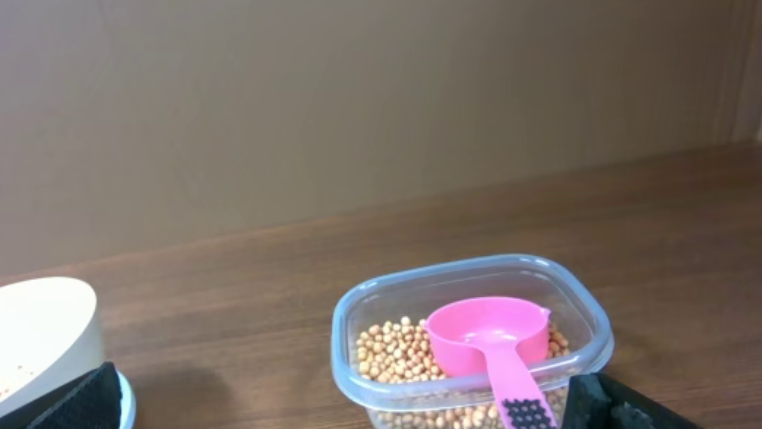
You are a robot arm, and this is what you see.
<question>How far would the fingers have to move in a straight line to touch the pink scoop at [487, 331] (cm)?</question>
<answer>24.7 centimetres</answer>
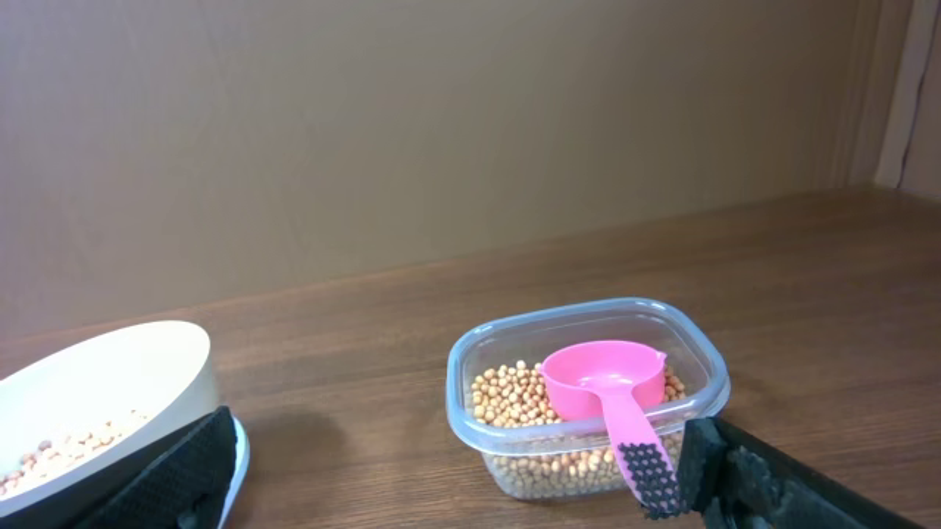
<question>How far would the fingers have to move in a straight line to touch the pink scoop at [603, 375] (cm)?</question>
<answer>24.7 centimetres</answer>
